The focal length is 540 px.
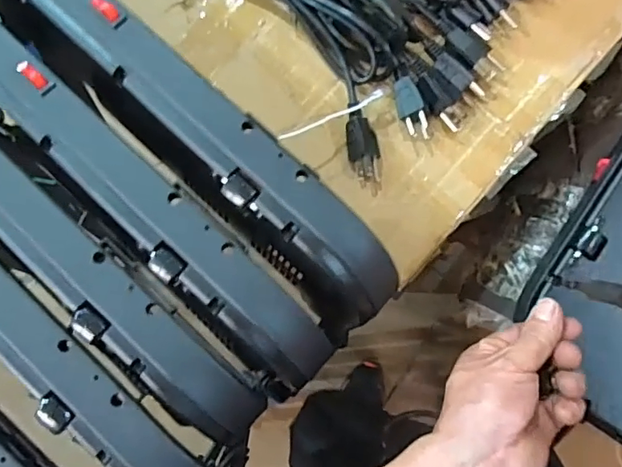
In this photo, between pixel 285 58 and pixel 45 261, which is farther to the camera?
pixel 285 58

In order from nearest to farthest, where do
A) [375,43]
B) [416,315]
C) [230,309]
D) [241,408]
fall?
[230,309], [241,408], [375,43], [416,315]

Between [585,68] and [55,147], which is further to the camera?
[585,68]

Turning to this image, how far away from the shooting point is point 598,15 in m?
0.47

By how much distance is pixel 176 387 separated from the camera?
14.23 inches

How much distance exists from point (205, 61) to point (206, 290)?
0.774ft

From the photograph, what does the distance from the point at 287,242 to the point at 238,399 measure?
0.393ft

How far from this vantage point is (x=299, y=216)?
354mm

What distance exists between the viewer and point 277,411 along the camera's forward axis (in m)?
1.39

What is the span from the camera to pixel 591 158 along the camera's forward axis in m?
0.54

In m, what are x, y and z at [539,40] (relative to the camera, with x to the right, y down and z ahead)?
(0.204, -0.173, 0.478)

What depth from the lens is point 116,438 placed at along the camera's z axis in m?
0.35

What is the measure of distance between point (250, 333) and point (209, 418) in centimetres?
6.8

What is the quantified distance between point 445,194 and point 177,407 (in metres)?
0.28

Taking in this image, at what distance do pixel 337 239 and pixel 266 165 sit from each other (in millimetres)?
69

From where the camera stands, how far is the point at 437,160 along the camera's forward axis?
1.545 feet

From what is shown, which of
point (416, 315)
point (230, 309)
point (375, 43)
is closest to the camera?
point (230, 309)

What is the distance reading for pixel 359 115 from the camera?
46.4 centimetres

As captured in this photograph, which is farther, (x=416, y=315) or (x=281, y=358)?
(x=416, y=315)

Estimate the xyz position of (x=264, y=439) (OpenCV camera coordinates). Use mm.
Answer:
(-120, 518, 1362)

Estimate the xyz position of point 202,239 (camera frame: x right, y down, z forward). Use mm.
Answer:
(-72, 4, 353)

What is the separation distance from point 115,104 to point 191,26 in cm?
14.3

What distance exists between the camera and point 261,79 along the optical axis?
484mm
